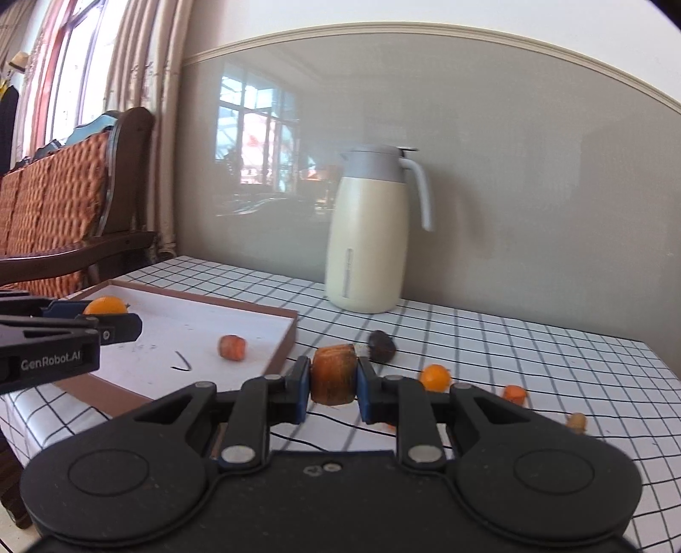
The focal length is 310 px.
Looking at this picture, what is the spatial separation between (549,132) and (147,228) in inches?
38.40

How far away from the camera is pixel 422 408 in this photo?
0.076 m

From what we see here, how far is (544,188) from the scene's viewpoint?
482 mm

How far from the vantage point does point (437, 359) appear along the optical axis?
40.0 cm

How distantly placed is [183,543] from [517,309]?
0.655 m

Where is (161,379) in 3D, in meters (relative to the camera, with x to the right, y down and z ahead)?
(-0.186, 0.098, 0.302)

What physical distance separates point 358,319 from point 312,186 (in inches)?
12.10

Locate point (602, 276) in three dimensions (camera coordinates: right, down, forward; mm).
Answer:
(547, -26, 473)

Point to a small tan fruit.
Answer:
[575, 422]

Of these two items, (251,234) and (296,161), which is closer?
(296,161)

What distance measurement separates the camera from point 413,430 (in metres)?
0.066

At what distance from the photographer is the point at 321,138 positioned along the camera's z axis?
608mm

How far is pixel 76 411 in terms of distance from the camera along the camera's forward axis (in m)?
0.224

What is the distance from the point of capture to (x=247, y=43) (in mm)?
588

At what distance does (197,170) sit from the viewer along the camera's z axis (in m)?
0.732

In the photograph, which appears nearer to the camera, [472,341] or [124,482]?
[124,482]

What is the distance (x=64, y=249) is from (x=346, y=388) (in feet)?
2.394

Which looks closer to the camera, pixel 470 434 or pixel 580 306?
pixel 470 434

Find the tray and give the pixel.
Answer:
(280, 340)
